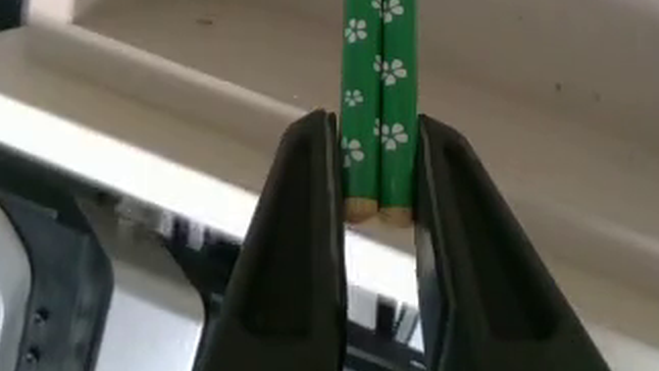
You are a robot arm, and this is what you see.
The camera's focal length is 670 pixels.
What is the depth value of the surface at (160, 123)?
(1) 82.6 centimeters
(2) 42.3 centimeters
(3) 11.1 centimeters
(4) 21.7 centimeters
4
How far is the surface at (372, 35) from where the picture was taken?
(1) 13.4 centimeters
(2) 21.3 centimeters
1
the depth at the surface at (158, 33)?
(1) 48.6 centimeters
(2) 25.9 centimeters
2
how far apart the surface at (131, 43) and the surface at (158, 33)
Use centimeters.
2.3 centimeters
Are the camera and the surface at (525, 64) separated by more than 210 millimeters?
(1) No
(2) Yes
2
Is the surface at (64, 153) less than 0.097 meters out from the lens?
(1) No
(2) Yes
1
